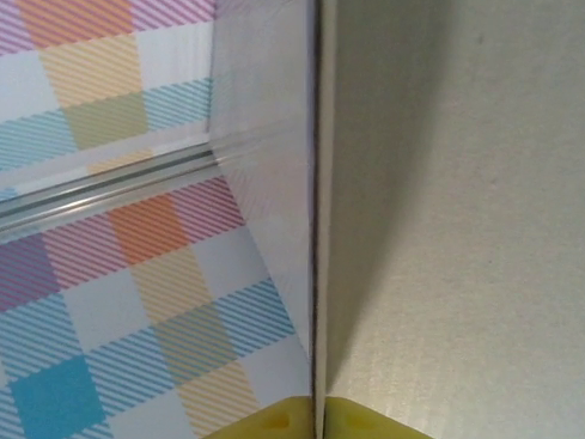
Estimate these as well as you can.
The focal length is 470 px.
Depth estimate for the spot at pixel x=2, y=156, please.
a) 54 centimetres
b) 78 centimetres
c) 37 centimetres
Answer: a
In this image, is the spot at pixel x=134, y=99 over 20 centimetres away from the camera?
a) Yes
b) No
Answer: a
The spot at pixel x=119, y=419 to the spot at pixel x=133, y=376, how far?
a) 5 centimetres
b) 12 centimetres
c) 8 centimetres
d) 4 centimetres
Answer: a
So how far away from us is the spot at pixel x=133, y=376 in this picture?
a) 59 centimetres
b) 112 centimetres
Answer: a
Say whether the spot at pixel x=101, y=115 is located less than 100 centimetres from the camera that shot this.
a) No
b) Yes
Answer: b
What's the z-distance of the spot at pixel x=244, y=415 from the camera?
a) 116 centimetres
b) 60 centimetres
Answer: b
